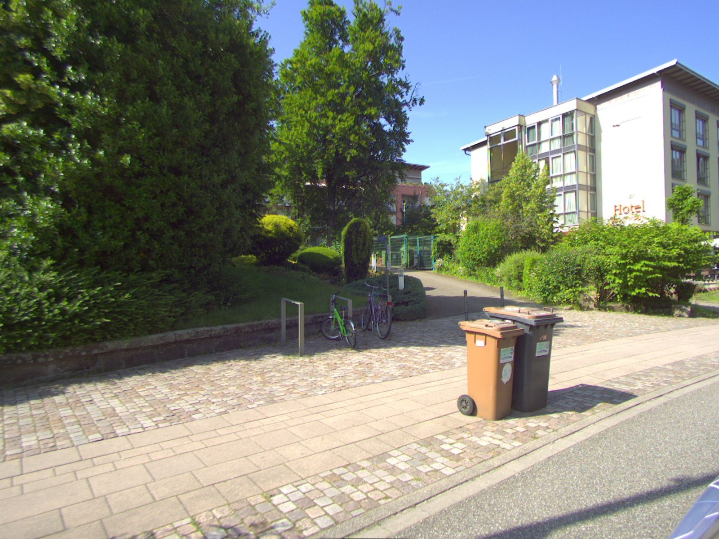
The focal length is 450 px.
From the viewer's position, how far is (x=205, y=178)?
7.88 metres

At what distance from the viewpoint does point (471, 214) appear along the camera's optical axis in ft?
88.5

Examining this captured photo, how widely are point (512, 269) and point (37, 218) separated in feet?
55.4

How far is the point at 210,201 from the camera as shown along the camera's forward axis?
854cm

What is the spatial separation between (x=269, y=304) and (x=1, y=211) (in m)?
4.87

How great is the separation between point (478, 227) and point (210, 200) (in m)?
17.3

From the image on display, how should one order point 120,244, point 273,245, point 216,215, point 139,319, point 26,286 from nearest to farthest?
point 26,286 < point 139,319 < point 120,244 < point 216,215 < point 273,245

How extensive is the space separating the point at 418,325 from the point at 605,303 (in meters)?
7.86

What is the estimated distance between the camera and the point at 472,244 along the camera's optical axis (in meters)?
22.8

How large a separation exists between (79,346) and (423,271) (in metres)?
22.7

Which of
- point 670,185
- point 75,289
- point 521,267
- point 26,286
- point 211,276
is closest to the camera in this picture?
point 26,286

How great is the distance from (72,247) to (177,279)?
2.03m

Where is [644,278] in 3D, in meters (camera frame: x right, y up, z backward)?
(8.91, -0.26, -13.82)

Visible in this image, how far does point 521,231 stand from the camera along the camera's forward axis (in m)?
22.2

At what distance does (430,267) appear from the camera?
102 feet

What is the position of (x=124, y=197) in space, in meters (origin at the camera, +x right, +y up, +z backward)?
(-3.64, 1.08, -6.97)

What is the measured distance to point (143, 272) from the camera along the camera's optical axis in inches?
298

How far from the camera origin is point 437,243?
28.0m

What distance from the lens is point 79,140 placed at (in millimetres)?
6802

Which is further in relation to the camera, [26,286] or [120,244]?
[120,244]

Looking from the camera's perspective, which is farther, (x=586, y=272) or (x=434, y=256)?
(x=434, y=256)

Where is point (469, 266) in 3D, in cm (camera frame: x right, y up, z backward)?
(582, 18, -2345)

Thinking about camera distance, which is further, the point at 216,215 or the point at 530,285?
the point at 530,285
